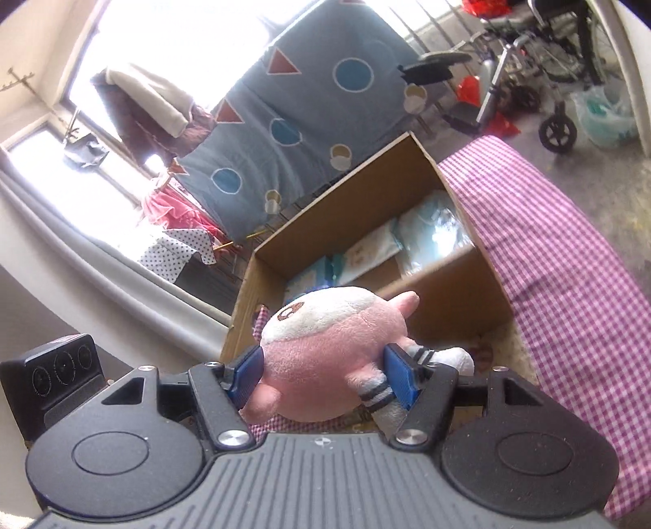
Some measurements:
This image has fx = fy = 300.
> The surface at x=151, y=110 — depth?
108.8 cm
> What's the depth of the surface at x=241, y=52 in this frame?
147.6 cm
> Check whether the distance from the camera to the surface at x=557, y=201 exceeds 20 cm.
yes
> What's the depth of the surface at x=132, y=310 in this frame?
109.8 cm
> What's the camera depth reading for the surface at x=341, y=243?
55.0 cm
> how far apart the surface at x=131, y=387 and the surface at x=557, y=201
42.6 cm
